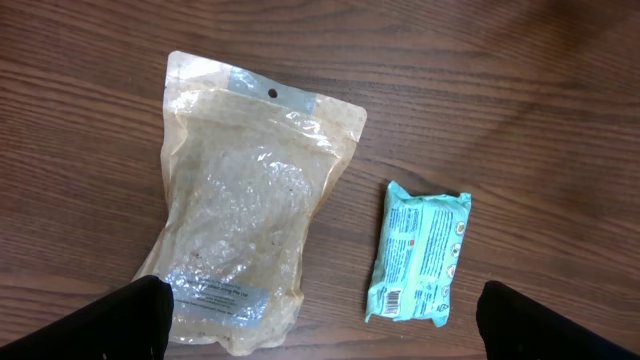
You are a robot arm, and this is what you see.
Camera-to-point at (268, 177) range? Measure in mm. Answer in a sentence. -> The point at (268, 177) appears at a camera distance of 249 mm.
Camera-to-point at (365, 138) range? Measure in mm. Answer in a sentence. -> The point at (365, 138) appears at a camera distance of 291 mm.
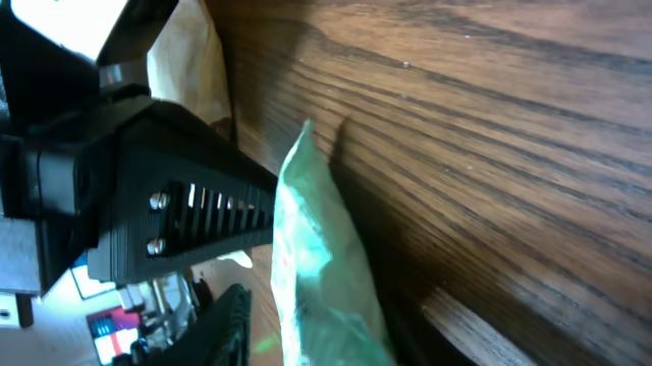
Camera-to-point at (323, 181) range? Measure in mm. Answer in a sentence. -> The point at (323, 181) appears at a camera distance of 110 mm.
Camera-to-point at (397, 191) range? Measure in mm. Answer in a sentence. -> The point at (397, 191) appears at a camera distance of 106 mm.
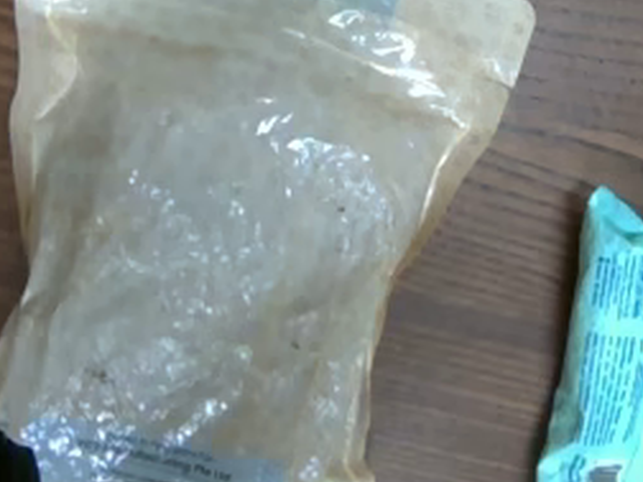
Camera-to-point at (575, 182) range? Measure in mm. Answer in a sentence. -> The point at (575, 182) appears at a camera distance of 287 mm.
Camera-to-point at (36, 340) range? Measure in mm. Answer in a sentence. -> The point at (36, 340) appears at a camera distance of 255 mm.
